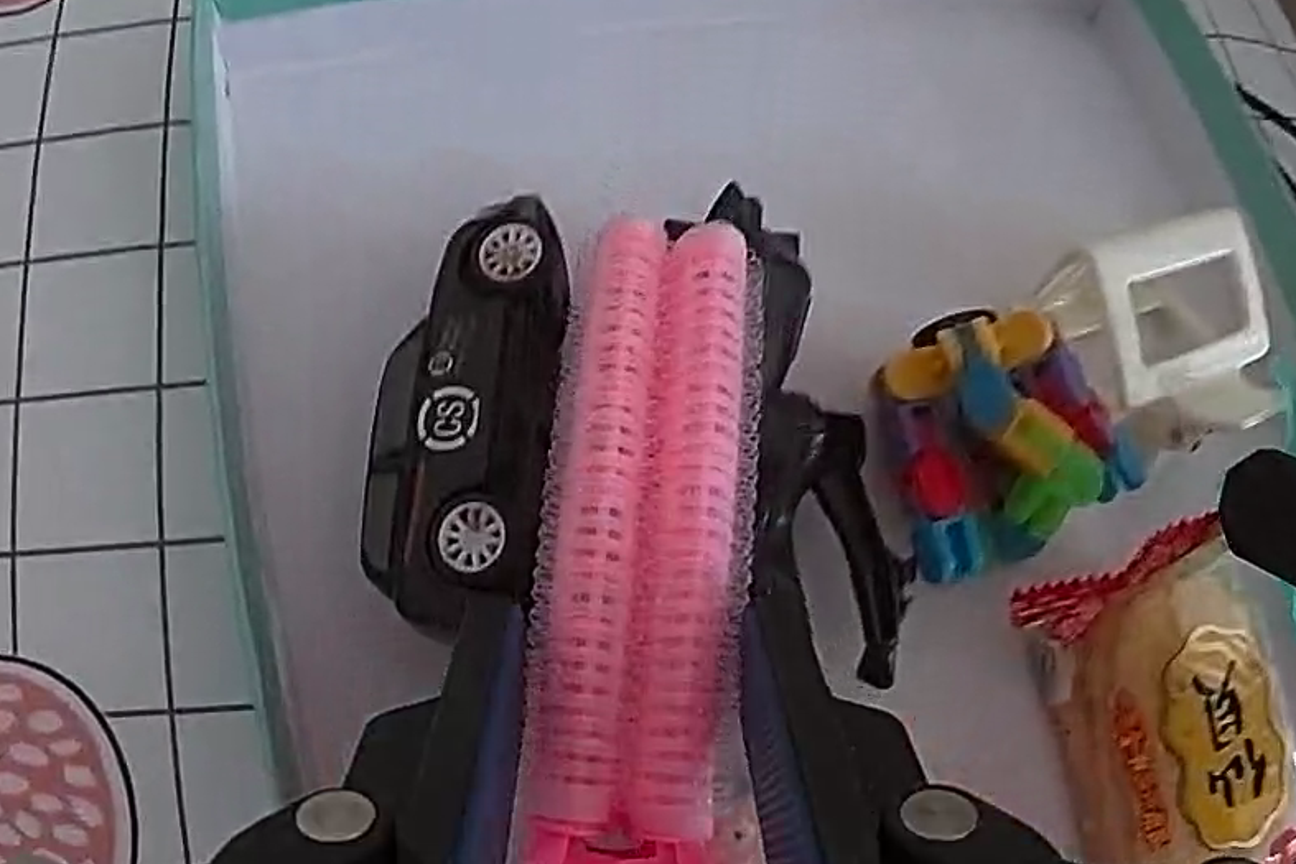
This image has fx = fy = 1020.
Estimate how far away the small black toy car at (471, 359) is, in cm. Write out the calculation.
Actual span ≈ 6.7 cm
Edges: (435, 632), (492, 207)
Span in pixels = sqrt((492 - 435)^2 + (632 - 207)^2) = 429 px
Distance from the camera = focal length * actual span / span in pixels = 1020 * 6.7 / 429 = 15.9 cm
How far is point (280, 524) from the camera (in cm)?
17.3
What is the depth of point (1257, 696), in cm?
13.7
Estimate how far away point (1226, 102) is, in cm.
22.5
